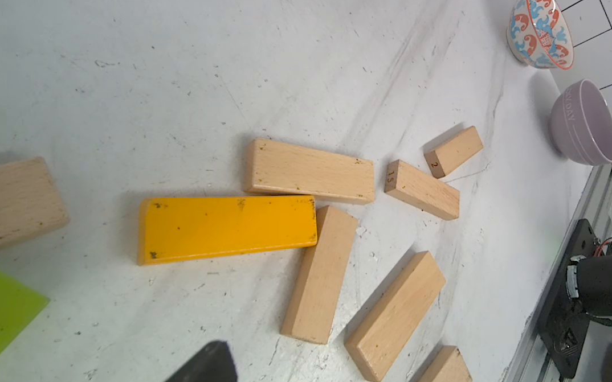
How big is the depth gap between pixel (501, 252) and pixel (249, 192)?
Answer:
approx. 11.4 centimetres
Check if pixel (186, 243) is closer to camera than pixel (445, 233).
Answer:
yes
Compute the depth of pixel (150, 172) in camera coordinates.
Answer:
approx. 22.8 centimetres
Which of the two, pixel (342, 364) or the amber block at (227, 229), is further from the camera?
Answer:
pixel (342, 364)
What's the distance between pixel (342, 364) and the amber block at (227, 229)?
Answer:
approx. 11.2 centimetres
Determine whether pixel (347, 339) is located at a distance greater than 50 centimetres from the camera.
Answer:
no
